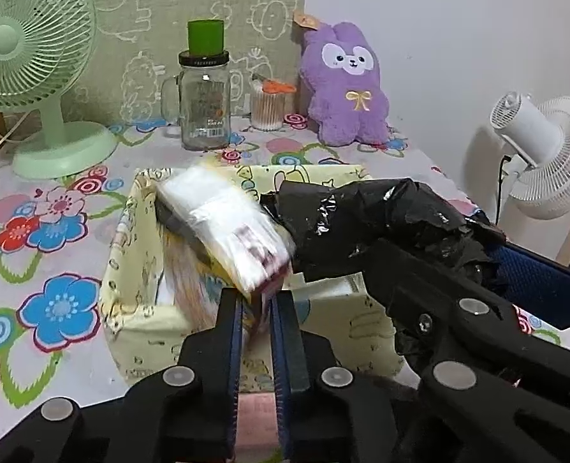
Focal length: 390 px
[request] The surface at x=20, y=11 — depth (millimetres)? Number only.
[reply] 301
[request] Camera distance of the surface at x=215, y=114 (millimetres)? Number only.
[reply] 524
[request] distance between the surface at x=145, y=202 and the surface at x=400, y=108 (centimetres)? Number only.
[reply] 62.1
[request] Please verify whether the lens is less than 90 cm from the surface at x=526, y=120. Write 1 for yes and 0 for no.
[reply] 1
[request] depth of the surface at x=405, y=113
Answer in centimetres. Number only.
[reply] 76.4
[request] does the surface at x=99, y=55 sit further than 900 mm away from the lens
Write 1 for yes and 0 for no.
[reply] 0
